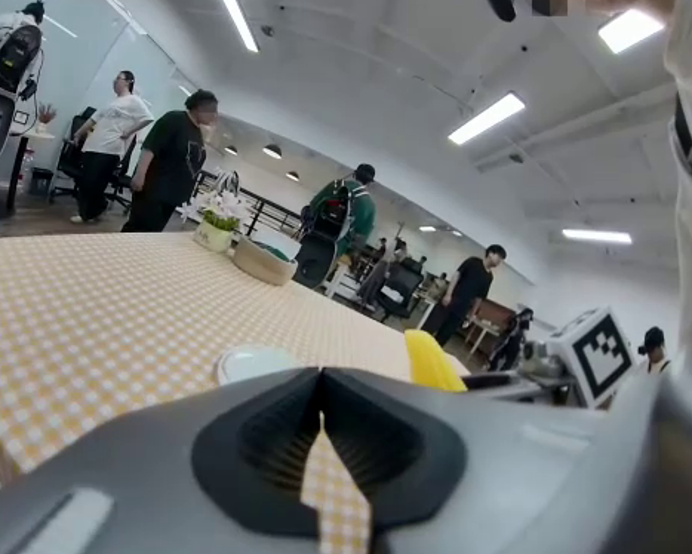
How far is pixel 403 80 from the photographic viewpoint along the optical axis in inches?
105.75

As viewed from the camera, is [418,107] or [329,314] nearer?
[329,314]

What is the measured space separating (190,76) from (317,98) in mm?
2251

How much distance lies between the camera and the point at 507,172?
344.5 cm

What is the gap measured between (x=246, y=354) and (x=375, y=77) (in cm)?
422.8

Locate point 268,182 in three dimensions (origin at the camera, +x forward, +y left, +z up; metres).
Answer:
(5.382, 2.024, 2.513)

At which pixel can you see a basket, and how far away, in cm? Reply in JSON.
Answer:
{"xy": [267, 264], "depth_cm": 62.5}

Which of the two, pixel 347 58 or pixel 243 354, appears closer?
pixel 243 354

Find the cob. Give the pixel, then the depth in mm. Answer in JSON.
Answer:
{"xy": [431, 359], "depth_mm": 211}

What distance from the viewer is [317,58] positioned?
2.734 metres

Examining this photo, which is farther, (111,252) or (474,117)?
(474,117)

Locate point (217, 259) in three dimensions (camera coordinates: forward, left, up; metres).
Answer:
(0.590, 0.379, 0.046)

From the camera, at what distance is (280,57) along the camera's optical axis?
283.2 cm

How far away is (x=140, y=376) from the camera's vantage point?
0.547 ft

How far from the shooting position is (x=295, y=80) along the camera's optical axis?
3.022 metres

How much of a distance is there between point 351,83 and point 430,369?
453.1 cm

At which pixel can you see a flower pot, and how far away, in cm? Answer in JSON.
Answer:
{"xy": [220, 225], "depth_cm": 62.8}

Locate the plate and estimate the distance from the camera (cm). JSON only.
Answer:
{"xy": [254, 362], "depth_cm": 29.4}

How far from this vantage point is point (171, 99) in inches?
88.45

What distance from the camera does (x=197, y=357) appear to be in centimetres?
24.5

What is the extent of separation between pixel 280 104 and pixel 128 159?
263.5 cm
